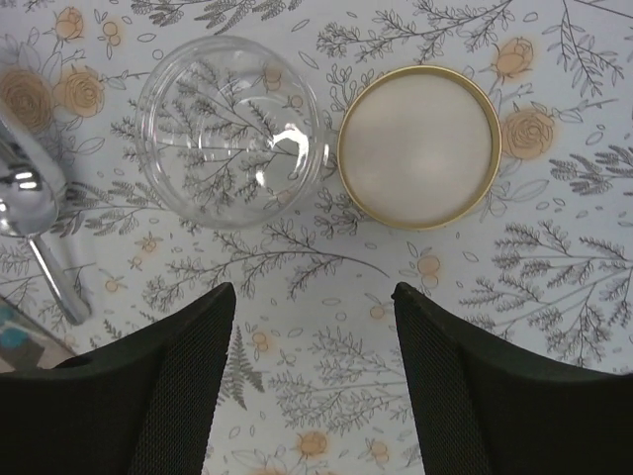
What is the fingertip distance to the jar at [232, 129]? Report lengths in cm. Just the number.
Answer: 12.5
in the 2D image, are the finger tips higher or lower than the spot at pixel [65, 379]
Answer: higher
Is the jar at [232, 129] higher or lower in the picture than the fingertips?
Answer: higher
